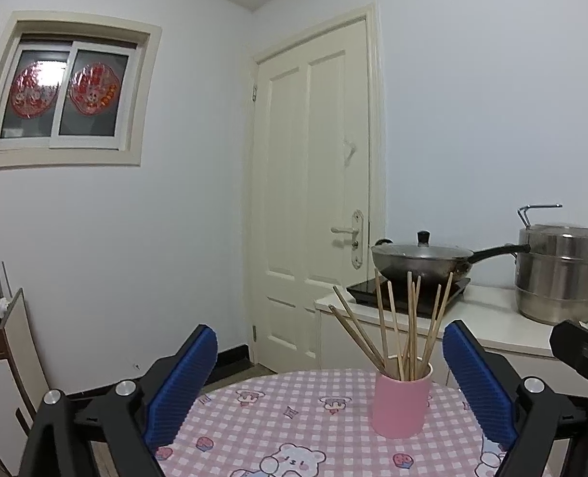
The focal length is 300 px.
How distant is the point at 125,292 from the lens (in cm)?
137.9

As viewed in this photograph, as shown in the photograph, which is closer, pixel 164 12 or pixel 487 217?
pixel 487 217

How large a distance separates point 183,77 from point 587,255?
1.972 metres

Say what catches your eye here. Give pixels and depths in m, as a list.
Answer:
- cream door (318, 215): 1.427 m
- pink cup (399, 405): 0.331 m

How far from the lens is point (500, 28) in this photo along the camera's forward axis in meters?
0.720

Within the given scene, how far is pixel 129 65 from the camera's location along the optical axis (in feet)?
4.317

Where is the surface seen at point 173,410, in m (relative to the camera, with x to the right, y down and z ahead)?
(-0.039, 0.053, 0.077)

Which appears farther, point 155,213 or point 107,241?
point 155,213

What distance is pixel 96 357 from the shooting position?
1.240 metres

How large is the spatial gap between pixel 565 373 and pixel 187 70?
207.8 cm

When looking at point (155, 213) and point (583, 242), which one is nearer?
point (583, 242)

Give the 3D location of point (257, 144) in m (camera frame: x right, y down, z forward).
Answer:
(-0.224, -0.559, 1.723)

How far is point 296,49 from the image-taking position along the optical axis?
57.97 inches

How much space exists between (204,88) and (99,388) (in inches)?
71.84

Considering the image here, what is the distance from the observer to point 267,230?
1.701 m

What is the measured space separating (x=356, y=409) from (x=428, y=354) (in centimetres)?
15.9

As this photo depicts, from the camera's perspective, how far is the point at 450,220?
0.977 m

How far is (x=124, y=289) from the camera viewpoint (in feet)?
4.504
